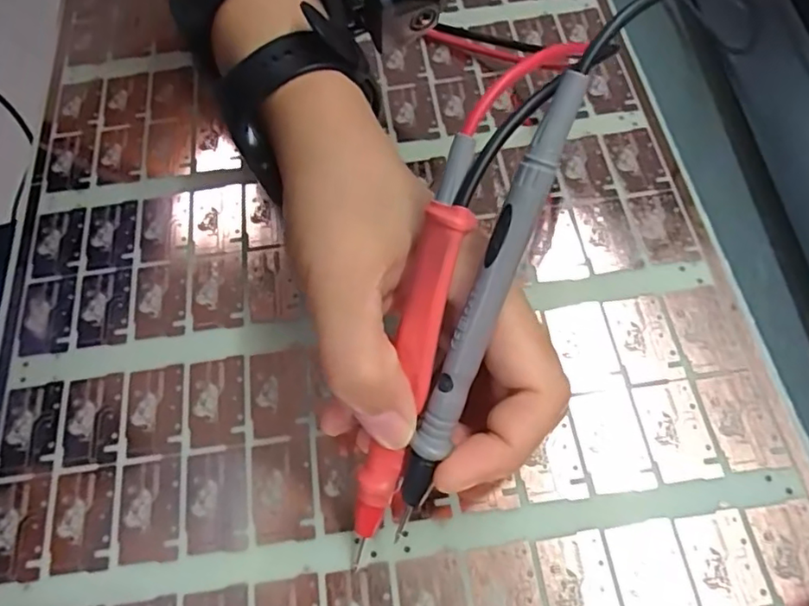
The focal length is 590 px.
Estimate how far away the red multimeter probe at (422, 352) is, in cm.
17.7
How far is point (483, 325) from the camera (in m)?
0.162
